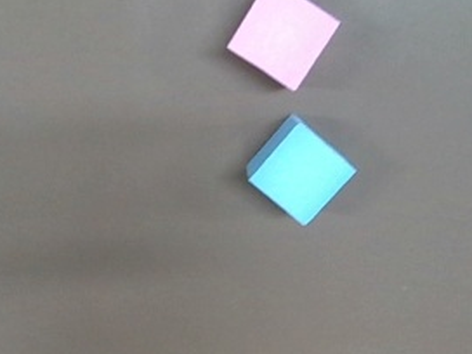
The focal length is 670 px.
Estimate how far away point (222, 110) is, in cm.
57.3
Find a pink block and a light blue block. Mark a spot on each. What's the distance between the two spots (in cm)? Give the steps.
Pink block: at (283, 32), depth ≈ 49.9 cm
Light blue block: at (295, 169), depth ≈ 52.6 cm
Offset across the image ≈ 10.0 cm
Depth offset = 52.6 - 49.9 = 2.7 cm
Total distance = √(offset across the image² + depth offset²) = √(10.0² + 2.7²) = 10.4 cm
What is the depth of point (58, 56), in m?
0.568
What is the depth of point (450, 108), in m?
0.559
